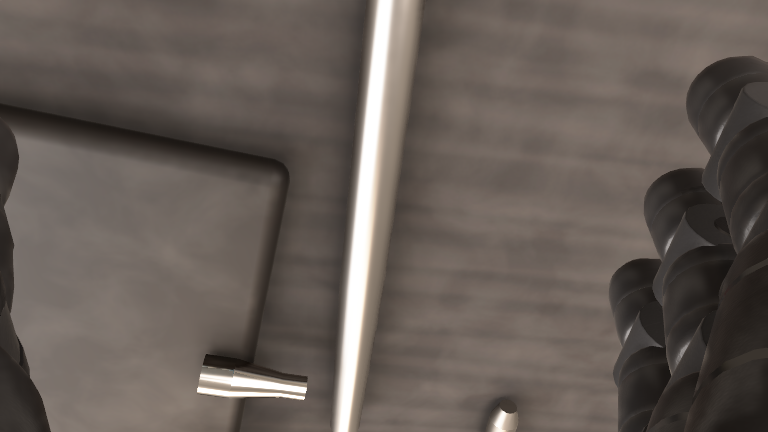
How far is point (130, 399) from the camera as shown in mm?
427

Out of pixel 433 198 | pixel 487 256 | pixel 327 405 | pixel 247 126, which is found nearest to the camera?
pixel 247 126

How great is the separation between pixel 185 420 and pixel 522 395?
9.80 inches

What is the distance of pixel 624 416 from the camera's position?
0.140m

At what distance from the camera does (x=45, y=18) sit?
0.995ft

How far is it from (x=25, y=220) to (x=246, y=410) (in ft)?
0.706

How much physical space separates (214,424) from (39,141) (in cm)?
23.4

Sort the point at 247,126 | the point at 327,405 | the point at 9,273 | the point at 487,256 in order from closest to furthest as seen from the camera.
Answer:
1. the point at 9,273
2. the point at 247,126
3. the point at 487,256
4. the point at 327,405

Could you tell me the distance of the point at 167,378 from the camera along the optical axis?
0.416 metres

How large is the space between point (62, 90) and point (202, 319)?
0.509 ft

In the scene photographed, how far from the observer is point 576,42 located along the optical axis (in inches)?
12.57

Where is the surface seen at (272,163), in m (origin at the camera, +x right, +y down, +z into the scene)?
(-0.061, -0.029, 0.338)

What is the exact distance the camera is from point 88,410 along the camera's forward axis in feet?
1.416

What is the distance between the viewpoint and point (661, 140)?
0.353 meters

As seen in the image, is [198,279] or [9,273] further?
[198,279]

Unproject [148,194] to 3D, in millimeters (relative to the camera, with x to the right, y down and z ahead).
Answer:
(-128, -12, 336)

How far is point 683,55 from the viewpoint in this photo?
325 millimetres

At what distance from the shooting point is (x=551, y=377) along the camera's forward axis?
1.515 ft

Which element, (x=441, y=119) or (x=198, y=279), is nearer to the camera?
(x=441, y=119)

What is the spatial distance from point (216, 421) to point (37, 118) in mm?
241

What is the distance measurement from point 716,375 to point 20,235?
37.0cm

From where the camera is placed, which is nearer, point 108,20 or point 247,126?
point 108,20

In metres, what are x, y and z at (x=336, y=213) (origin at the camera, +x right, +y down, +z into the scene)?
(-0.029, -0.002, 0.373)
